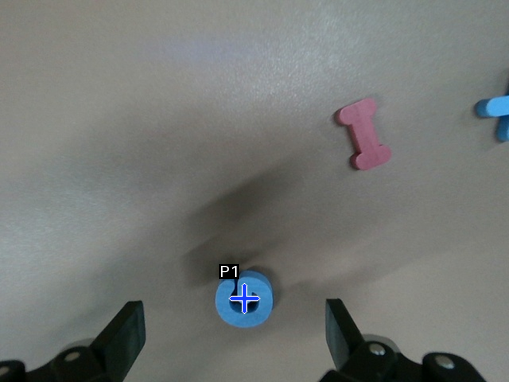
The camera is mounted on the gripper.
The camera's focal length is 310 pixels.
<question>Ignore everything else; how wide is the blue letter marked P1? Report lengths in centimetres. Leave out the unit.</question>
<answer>3.2</answer>
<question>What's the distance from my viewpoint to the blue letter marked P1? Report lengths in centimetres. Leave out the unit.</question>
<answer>17.0</answer>
